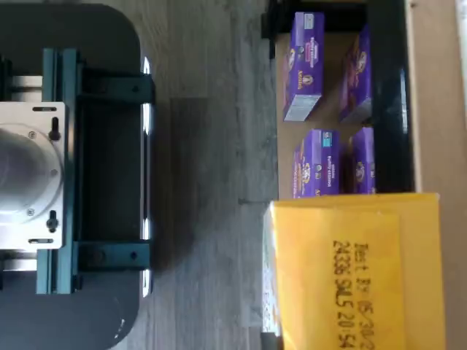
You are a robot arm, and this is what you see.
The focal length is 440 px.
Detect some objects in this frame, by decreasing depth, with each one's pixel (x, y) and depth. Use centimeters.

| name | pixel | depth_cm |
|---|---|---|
| purple box | [356, 97] | 78.9 |
| purple box | [362, 144] | 72.9 |
| purple box | [303, 80] | 71.8 |
| purple box | [316, 173] | 70.2 |
| green metal frame | [66, 79] | 58.3 |
| silver metal plate | [25, 227] | 55.4 |
| black shelf frame | [392, 123] | 28.6 |

